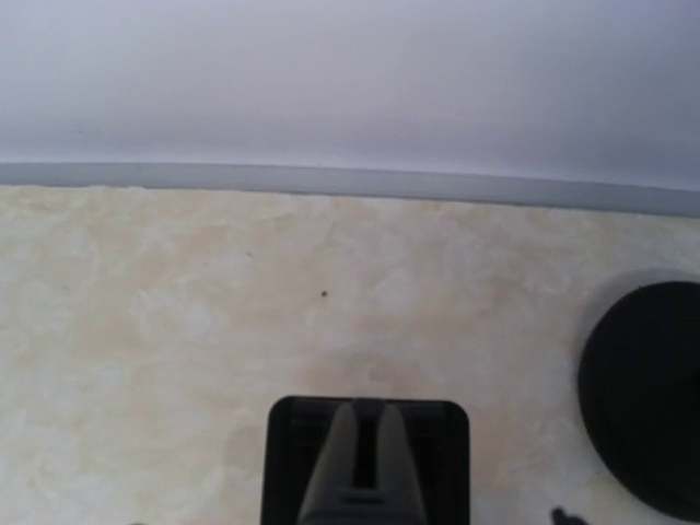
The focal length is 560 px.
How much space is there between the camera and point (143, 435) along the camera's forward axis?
22.6cm

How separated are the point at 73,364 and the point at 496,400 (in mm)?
194

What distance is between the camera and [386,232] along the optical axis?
0.284 meters

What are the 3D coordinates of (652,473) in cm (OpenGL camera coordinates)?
(12.3, -8.4, -19.8)

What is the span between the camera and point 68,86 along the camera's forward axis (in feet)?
0.933

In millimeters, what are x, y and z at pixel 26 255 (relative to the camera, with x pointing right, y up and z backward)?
(-175, 4, -282)

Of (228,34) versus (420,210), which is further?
(420,210)

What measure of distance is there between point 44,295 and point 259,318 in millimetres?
116

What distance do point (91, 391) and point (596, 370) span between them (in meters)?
0.224

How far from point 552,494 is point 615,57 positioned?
0.199 m

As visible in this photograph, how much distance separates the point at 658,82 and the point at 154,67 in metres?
0.255

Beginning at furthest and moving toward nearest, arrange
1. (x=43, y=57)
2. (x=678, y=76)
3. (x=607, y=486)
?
(x=43, y=57)
(x=678, y=76)
(x=607, y=486)

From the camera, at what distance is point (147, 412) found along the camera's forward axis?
0.232 meters

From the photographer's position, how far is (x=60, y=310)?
0.262 meters

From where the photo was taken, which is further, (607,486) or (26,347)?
(26,347)

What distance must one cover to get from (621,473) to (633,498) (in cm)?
1.3

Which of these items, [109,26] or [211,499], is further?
[109,26]

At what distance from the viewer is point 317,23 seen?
9.58 inches

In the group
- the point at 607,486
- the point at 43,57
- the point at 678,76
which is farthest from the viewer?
the point at 43,57

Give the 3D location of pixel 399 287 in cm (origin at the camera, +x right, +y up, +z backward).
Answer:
(2.6, -1.2, -26.5)

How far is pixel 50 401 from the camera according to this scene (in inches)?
9.25

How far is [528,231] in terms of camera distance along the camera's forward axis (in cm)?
28.3

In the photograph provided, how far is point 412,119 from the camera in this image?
288mm
